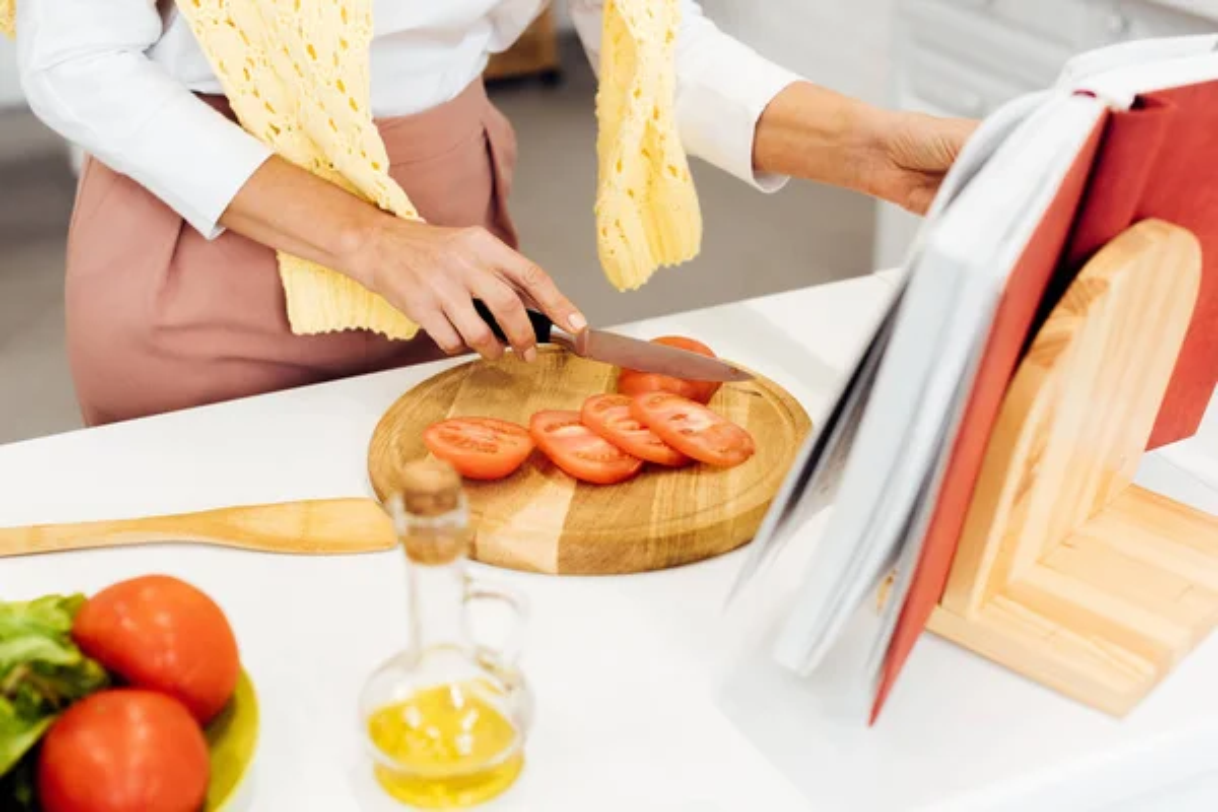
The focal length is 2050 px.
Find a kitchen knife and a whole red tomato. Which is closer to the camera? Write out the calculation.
Kitchen knife: pixel (624, 350), depth ≈ 128.0 cm
Whole red tomato: pixel (163, 640), depth ≈ 97.1 cm
Comparison: 97.1 < 128.0
Closer to the camera: whole red tomato
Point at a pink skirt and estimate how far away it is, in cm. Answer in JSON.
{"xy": [232, 281], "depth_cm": 140.4}
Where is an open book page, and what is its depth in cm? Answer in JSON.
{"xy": [930, 372], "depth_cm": 95.4}
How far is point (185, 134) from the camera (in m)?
1.305
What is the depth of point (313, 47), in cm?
131.1
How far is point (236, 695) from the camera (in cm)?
100.8
